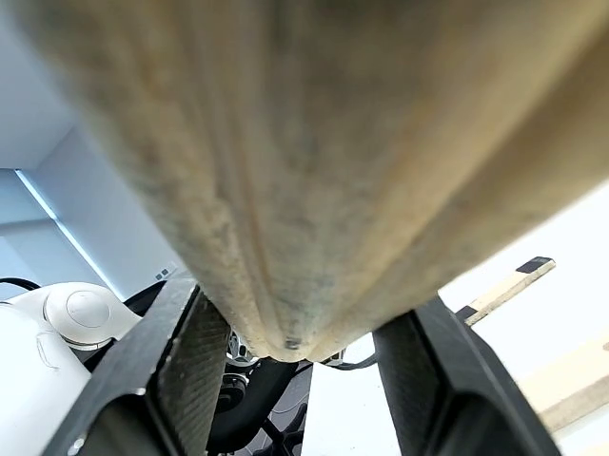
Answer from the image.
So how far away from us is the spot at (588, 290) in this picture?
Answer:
11 inches
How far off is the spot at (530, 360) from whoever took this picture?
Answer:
11 inches
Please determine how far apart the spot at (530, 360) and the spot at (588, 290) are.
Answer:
4 inches
